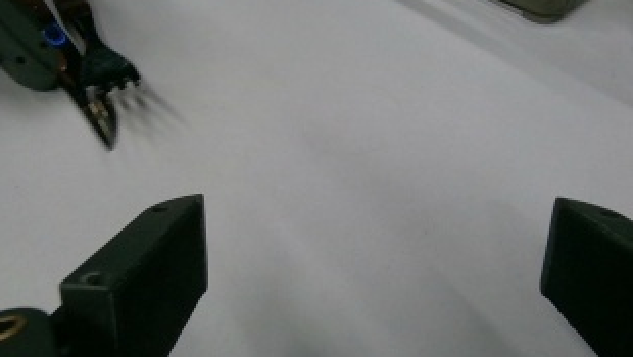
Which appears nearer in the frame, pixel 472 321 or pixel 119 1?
pixel 472 321

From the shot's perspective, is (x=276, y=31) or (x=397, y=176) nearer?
(x=397, y=176)

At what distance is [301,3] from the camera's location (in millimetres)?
222

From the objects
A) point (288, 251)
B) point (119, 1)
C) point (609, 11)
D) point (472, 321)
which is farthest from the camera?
point (119, 1)

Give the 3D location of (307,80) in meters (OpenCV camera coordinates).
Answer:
(-0.004, -0.041, 0.185)

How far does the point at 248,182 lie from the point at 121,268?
90 mm

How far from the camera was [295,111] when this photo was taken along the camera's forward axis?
0.174 m

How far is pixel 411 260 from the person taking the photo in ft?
0.424

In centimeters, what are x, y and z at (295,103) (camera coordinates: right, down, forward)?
(-0.8, -3.0, 17.8)

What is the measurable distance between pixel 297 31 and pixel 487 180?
0.115 meters

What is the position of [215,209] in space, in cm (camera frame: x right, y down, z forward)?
(-3.4, 1.0, 15.0)

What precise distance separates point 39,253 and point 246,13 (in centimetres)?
14.3

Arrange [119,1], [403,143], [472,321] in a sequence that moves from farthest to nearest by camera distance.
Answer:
[119,1] → [403,143] → [472,321]

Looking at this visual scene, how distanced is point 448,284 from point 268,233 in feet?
0.185

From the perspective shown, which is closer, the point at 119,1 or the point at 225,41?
the point at 225,41

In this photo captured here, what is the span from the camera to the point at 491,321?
11.5 cm

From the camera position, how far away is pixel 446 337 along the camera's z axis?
11.4cm

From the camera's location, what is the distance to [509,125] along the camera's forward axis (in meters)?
0.156

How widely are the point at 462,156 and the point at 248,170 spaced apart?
7.5 centimetres

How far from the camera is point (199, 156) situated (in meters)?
0.166

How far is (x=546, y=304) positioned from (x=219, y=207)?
0.337ft

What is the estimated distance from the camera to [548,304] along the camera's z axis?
116mm

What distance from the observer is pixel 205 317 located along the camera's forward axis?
126mm
